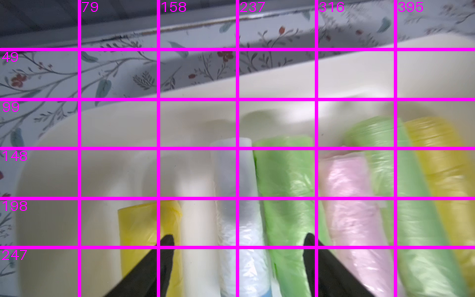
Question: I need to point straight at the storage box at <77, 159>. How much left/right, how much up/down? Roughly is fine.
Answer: left 5 inches; up 1 inch

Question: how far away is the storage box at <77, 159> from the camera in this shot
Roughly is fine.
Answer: 5 inches

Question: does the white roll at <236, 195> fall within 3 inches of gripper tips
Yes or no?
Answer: yes

